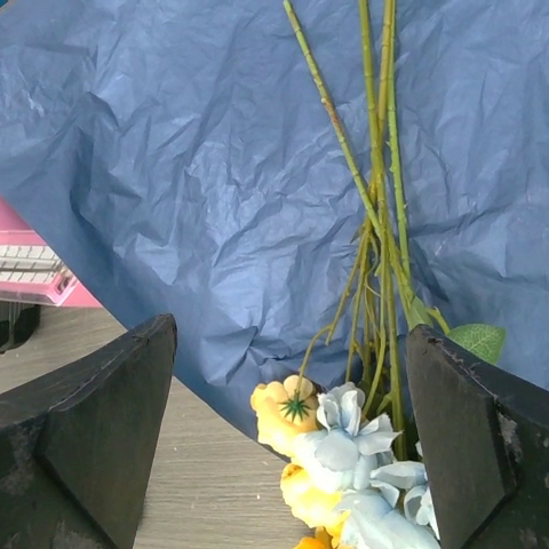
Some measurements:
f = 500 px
With respect to the blue paper wrap @ (x=128, y=109), does the leaf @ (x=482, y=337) appear down or up in the frame? -> down
Does a forward translation of 30 inches leave the gripper's fingertips short of the point level with the blue paper wrap @ (x=128, y=109)? -> No.
Would moving right or moving left take the gripper away from the blue paper wrap @ (x=128, y=109)? -> right
right or left: where does the leaf have to go to get to the blue paper wrap @ (x=128, y=109)? -> left
